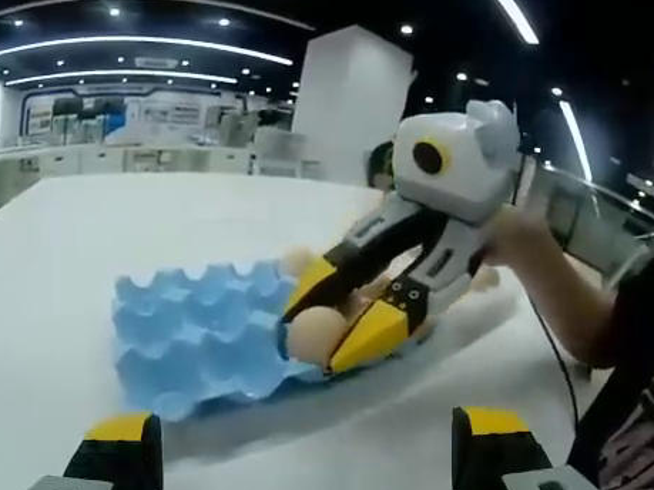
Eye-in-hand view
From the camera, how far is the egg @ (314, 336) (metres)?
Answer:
0.165 metres.
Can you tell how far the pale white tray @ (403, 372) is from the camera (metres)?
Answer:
0.222 metres.
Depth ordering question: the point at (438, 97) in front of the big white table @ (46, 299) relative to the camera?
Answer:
Nope.
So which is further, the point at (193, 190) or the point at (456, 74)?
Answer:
The point at (456, 74).
